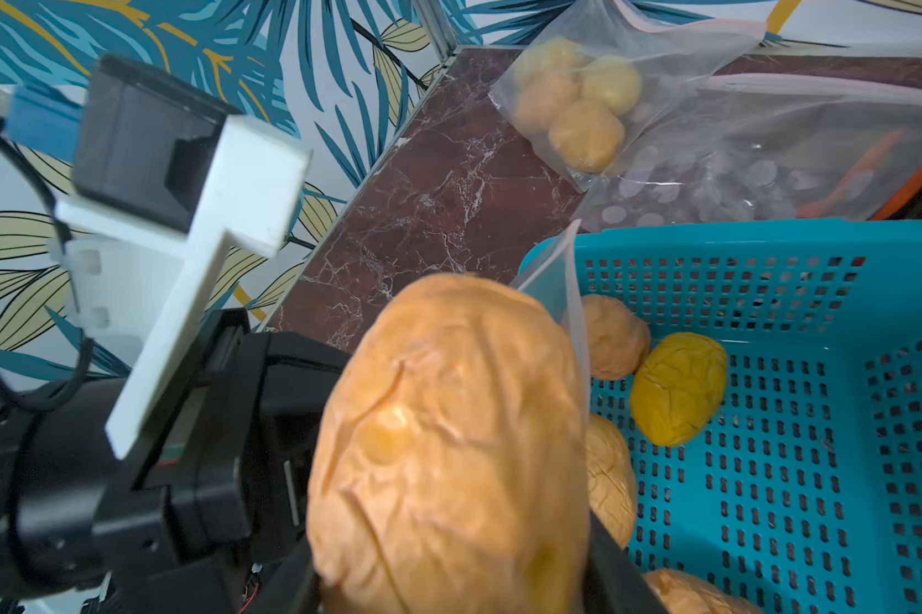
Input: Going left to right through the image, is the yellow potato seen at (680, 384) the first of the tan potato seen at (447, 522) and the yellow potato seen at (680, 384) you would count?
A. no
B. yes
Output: A
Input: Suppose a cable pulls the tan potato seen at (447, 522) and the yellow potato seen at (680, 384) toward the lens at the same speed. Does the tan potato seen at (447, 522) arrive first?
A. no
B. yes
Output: B
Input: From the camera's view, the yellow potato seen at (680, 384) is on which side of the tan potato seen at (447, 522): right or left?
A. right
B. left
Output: A
